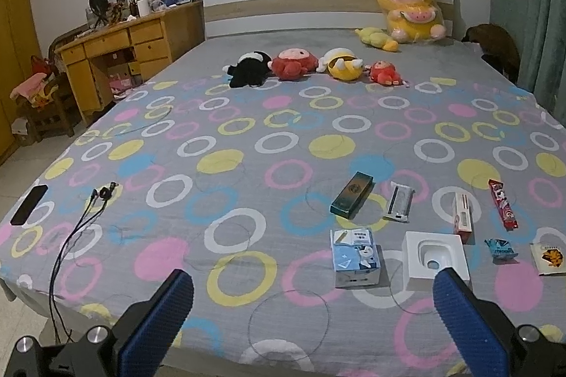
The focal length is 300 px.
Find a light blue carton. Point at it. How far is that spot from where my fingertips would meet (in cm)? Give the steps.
Where the fingertips would meet: pixel (311, 264), depth ≈ 13.1 cm
Light blue carton: pixel (356, 256), depth ≈ 40.6 cm
Forward = object depth − fingertip depth = 40.6 − 13.1 = 27.5 cm
Right of the fingertips ≈ 6.1 cm
Down from the fingertips ≈ 6.3 cm
Distance = √(forward² + right² + down²) = √(27.5² + 6.1² + 6.3²) = 28.9 cm
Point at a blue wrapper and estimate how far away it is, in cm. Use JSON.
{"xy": [500, 249], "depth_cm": 41.5}
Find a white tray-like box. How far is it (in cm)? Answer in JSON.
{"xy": [436, 259], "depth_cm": 43.7}
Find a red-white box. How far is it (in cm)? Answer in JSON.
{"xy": [463, 212], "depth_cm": 47.9}
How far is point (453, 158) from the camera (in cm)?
66.1
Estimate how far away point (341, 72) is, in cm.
104.0
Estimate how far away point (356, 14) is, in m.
1.780
